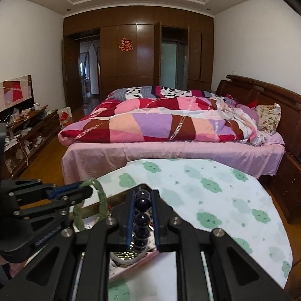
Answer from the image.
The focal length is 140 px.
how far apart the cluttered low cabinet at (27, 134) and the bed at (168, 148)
About 163.6 cm
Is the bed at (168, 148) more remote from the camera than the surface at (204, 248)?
Yes
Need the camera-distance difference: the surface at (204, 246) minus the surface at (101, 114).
About -104.4 cm
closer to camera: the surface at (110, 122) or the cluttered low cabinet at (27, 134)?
The surface at (110, 122)
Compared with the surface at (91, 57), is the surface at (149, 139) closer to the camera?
Yes
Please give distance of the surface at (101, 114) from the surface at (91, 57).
About 397.4 cm
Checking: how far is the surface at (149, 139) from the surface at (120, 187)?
About 54.5 cm
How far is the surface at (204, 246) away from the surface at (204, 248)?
About 0.2 cm
